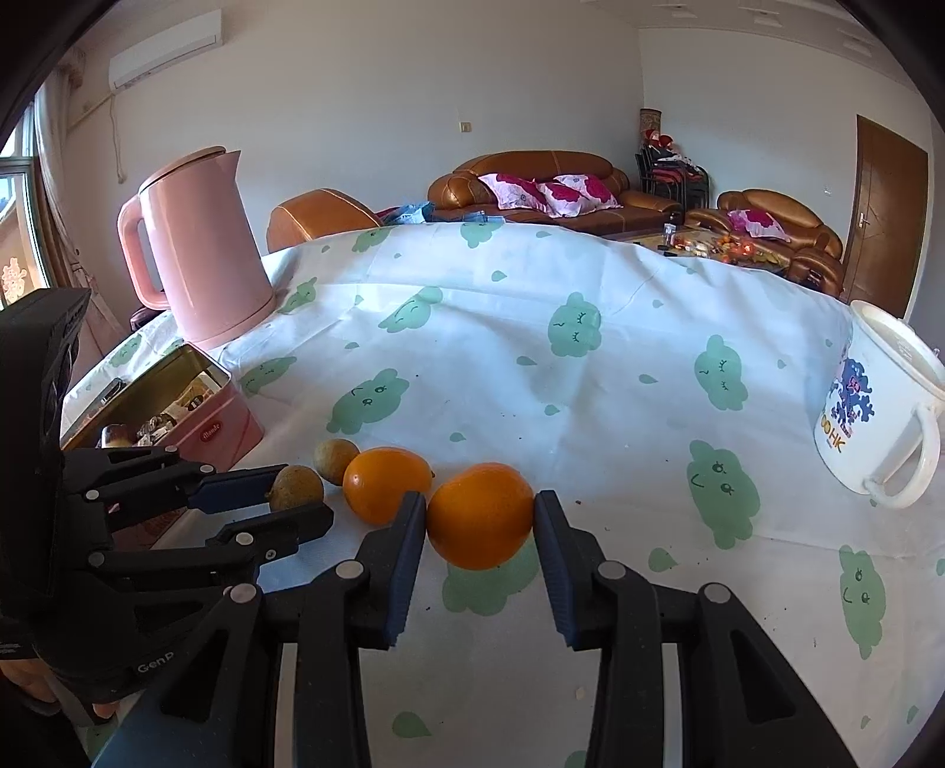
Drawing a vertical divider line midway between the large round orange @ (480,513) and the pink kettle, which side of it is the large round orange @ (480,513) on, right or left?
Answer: right
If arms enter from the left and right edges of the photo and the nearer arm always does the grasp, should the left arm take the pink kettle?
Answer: yes
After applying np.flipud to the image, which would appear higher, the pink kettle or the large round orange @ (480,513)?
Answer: the large round orange
